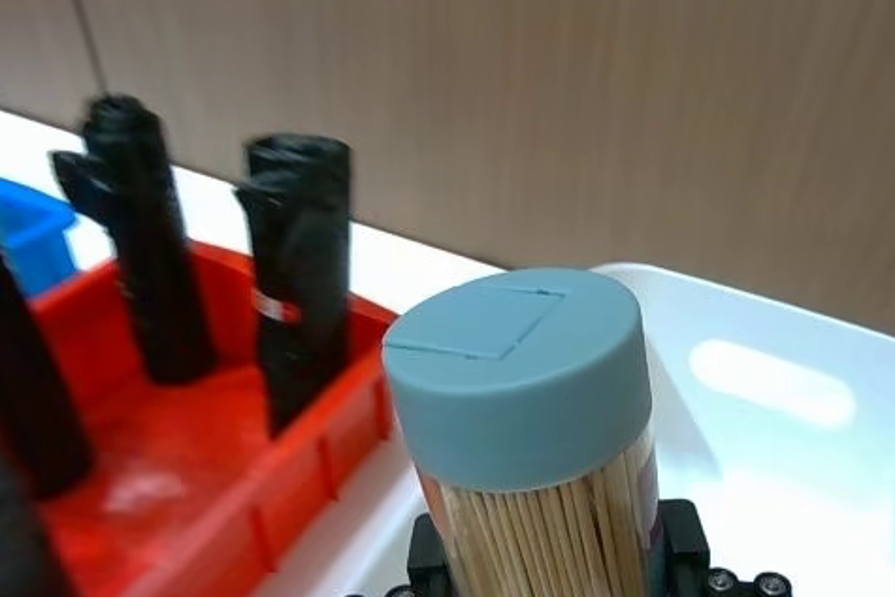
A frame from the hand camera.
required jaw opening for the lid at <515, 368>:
4.2 cm
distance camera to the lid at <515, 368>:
11.7 cm
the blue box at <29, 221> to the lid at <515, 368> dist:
46.1 cm
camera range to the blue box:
45.3 cm
